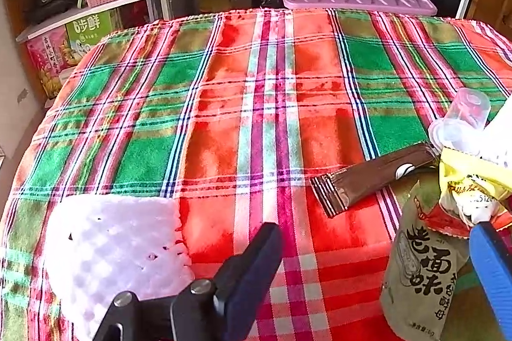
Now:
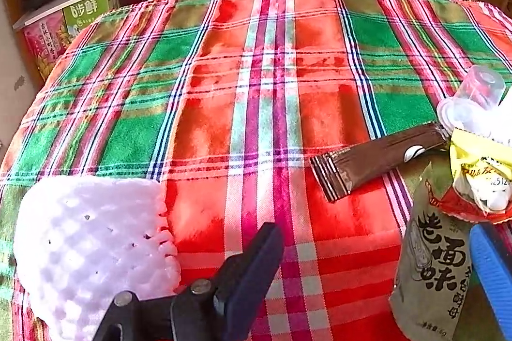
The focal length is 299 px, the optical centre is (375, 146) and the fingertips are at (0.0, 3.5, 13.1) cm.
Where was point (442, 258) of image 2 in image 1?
[429, 266]
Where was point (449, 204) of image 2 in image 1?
[435, 219]
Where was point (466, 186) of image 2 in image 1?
[451, 202]
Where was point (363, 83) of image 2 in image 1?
[358, 106]
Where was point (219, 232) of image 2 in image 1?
[229, 245]
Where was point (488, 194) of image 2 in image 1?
[472, 210]
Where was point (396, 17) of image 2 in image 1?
[390, 39]
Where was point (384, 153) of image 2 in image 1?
[378, 172]
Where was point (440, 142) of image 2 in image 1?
[429, 160]
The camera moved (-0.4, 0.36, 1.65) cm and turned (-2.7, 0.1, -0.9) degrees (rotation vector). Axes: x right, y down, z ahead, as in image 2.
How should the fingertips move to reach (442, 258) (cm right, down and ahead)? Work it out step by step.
In image 1: (429, 266)
Lens distortion: small
Corrected for the turn = (429, 266) rotated by (2.7, -0.1, 0.9) degrees = (426, 251)
Shift in x = 426 − 442 = -16 px
Pixels from centre = 426 − 375 = 51 px
Depth = (focal length × move right − pixels from centre × move ahead) ÷ shift = (299 × (-0.4) − 51 × 1.65) ÷ (-16) = (-119.6 − 84.15) ÷ (-16) = -203.75 ÷ (-16) = 12.7 cm
Right of the camera ≈ 3.1 cm
Down from the camera ≈ 5.1 cm
From the fingertips = (right, down, depth) − fingertips = (3.1, 5.1, 12.7) − (0.0, 3.5, 13.1) = (3.1, 1.6, -0.4) cm
Between the fingers? maybe
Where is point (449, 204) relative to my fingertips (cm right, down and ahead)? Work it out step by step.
In image 1: (435, 219)
Lens distortion: small
Corrected for the turn = (435, 219) rotated by (2.7, -0.1, 0.9) degrees = (433, 205)
Shift in x = 433 − 449 = -16 px
Pixels from centre = 433 − 375 = 58 px
Depth = (focal length × move right − pixels from centre × move ahead) ÷ shift = (299 × (-0.4) − 58 × 1.65) ÷ (-16) = (-119.6 − 95.7) ÷ (-16) = -215.3 ÷ (-16) = 13.5 cm
Right of the camera ≈ 3.5 cm
Down from the camera ≈ 2.7 cm
From the fingertips = (right, down, depth) − fingertips = (3.5, 2.7, 13.5) − (0.0, 3.5, 13.1) = (3.5, -0.8, 0.4) cm
Between the fingers? maybe
